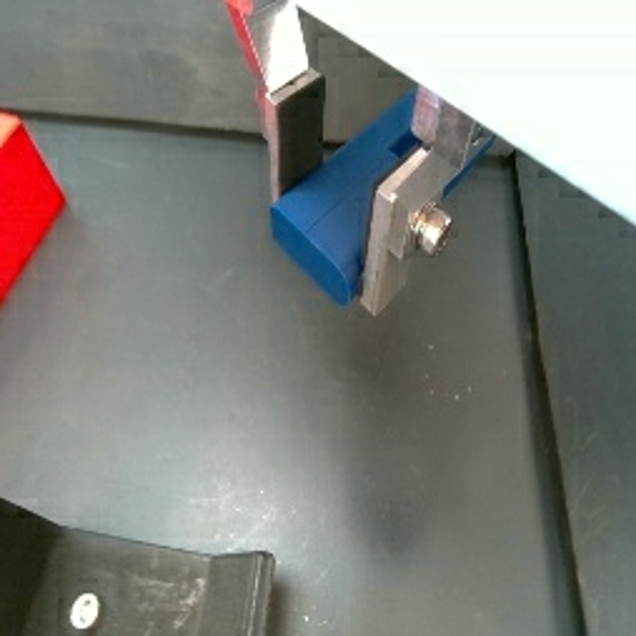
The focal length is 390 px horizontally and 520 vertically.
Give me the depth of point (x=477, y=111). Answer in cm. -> ~7.2 cm
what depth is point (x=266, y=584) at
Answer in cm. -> ~13.4 cm
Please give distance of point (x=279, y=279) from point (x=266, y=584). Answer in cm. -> ~13.2 cm
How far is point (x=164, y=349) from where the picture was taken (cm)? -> ~21.4 cm
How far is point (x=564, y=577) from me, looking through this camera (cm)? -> ~16.5 cm
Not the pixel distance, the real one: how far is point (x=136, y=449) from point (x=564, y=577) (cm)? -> ~19.8 cm
